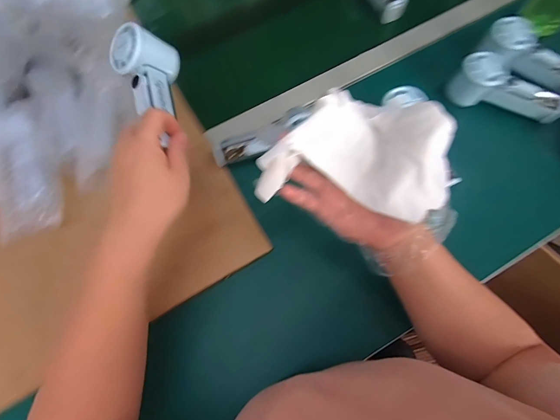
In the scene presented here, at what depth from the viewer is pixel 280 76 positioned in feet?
4.341

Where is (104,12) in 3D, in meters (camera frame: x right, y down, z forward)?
(-0.298, -0.335, 0.510)

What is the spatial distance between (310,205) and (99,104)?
34.4cm

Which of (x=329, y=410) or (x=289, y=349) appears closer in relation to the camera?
(x=329, y=410)

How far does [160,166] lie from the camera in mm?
289

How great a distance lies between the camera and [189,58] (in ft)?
4.514

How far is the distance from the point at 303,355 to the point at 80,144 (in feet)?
1.367

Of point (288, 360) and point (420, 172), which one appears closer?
point (420, 172)

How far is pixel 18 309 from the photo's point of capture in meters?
0.437

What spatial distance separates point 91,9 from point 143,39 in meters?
0.274

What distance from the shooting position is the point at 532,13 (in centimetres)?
53.6

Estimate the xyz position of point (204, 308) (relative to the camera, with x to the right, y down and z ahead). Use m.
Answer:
(-0.099, 0.129, 0.400)

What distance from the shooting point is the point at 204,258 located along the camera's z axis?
408 millimetres

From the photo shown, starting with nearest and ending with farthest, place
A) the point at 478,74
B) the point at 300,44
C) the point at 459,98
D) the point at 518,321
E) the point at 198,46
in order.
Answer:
the point at 518,321
the point at 478,74
the point at 459,98
the point at 300,44
the point at 198,46

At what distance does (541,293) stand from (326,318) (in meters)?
0.681

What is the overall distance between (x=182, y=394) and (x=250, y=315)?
11.6 cm

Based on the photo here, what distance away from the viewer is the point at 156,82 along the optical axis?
342mm

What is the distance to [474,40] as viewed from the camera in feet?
1.589

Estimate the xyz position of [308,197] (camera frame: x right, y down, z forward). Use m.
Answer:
(0.028, -0.012, 0.313)

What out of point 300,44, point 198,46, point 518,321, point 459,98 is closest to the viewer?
point 518,321

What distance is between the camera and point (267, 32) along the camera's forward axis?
3.986 feet

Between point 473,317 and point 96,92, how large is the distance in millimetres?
551
